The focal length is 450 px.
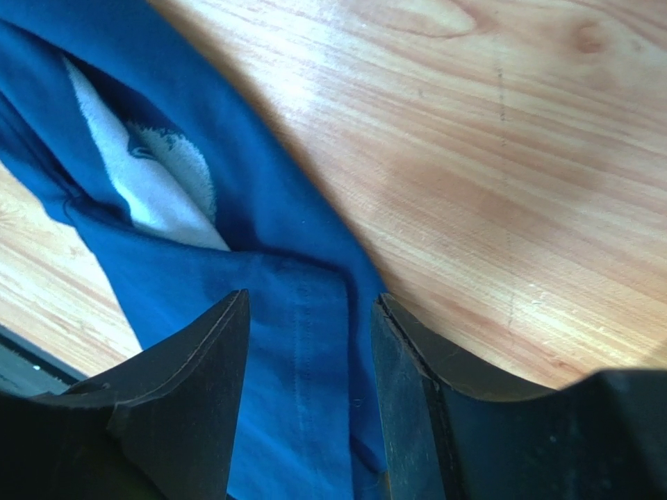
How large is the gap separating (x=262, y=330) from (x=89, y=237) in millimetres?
92

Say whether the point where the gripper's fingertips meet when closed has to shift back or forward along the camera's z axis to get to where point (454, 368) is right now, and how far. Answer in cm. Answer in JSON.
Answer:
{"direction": "back", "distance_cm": 6.6}

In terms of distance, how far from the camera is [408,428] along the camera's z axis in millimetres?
90

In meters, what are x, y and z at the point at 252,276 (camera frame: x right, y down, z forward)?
(-0.035, 0.011, 0.193)

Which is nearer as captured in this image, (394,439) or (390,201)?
(394,439)

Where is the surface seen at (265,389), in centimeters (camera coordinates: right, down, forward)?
(-3.3, 6.7, 21.4)

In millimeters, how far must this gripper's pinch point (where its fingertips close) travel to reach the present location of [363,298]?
55

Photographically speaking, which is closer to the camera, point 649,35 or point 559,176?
point 649,35

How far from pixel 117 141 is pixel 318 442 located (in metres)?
0.17

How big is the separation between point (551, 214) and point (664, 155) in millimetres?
36

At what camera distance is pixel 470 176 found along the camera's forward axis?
0.16 m

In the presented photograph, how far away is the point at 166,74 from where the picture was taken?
17.6 centimetres

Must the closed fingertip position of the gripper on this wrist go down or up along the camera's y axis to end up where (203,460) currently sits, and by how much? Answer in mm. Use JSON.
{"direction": "down", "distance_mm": 26}

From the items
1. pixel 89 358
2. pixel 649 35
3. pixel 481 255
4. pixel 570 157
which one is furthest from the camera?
pixel 89 358

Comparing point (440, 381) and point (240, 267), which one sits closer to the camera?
point (440, 381)

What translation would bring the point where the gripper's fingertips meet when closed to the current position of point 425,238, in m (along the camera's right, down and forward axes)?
(0.046, -0.021, 0.036)

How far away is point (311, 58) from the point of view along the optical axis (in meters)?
0.16

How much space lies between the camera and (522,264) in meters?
0.18

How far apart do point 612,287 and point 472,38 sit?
0.337 ft

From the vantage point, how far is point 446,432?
65mm

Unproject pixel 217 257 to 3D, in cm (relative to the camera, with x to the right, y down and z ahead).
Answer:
(-5.1, 0.3, 19.2)

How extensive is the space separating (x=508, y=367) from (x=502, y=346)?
0.042 feet

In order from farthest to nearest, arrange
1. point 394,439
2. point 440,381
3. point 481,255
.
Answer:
point 481,255 → point 394,439 → point 440,381

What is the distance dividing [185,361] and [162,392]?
0.02 meters

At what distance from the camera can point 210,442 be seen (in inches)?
3.69

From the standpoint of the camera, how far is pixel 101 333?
1.104 feet

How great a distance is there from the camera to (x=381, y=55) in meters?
0.15
